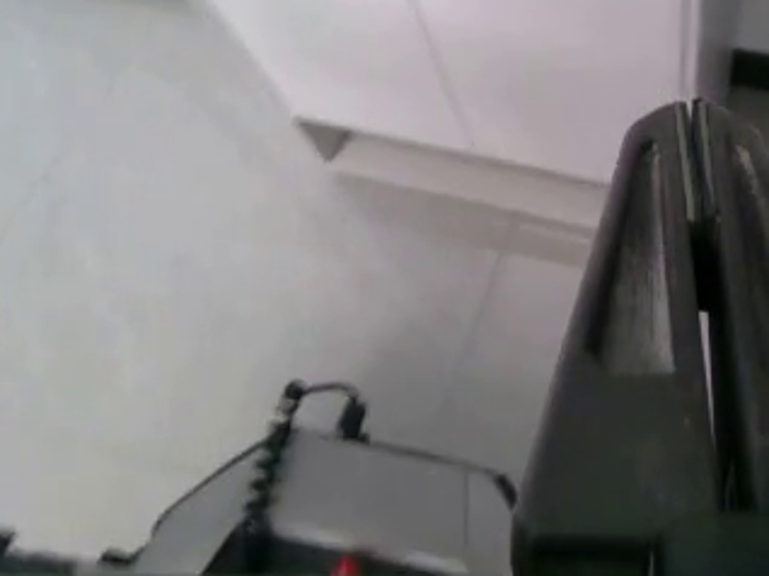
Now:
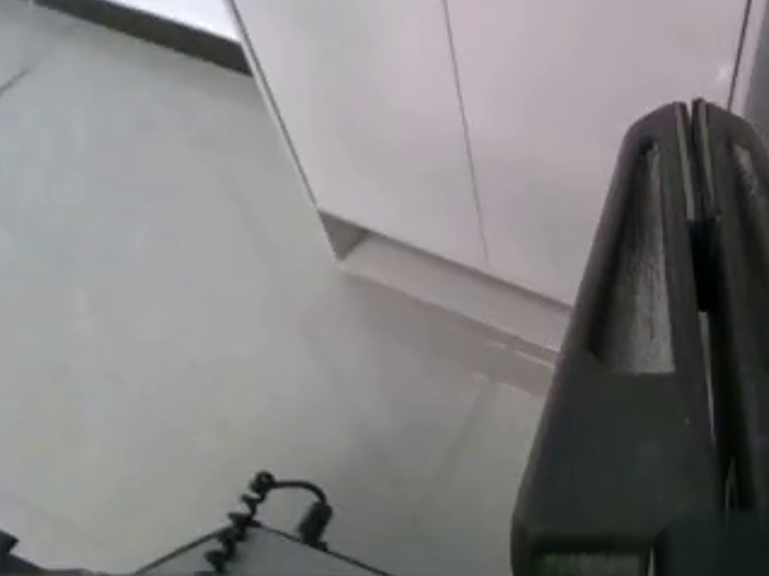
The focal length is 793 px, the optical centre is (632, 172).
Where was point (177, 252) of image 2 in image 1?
[166, 178]
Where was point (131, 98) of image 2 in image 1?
[80, 27]
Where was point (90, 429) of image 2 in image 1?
[125, 359]
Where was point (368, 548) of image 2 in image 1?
[409, 429]
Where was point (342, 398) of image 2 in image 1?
[358, 294]
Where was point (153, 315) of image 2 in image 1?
[157, 243]
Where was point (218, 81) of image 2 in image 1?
out of view
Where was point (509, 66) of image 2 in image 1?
out of view
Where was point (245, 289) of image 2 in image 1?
[241, 204]
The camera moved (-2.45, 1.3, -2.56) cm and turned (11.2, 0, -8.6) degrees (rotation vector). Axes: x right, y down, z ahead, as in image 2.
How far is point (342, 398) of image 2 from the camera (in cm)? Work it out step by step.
Match in image 1: (358, 294)
Lens distortion: small
Corrected for the turn = (358, 294) rotated by (-11.2, 0, 8.6) degrees = (318, 414)
Shift in x = 318 - 342 = -24 px
Pixels from centre = 318 - 632 = -314 px
Depth = (focal length * move right - pixels from centre * move ahead) / shift = (793 * (-2.45) - (-314) * (-2.56)) / (-24) = (-1942.85 - 803.84) / (-24) = -2746.69 / (-24) = 114.4 cm
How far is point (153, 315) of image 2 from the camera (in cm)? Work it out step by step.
Match in image 1: (157, 243)
Lens distortion: small
Corrected for the turn = (157, 243) rotated by (-11.2, 0, 8.6) degrees = (126, 328)
Shift in x = 126 - 153 = -27 px
Pixels from centre = 126 - 632 = -506 px
Depth = (focal length * move right - pixels from centre * move ahead) / shift = (793 * (-2.45) - (-506) * (-2.56)) / (-27) = (-1942.85 - 1295.36) / (-27) = -3238.21 / (-27) = 119.9 cm
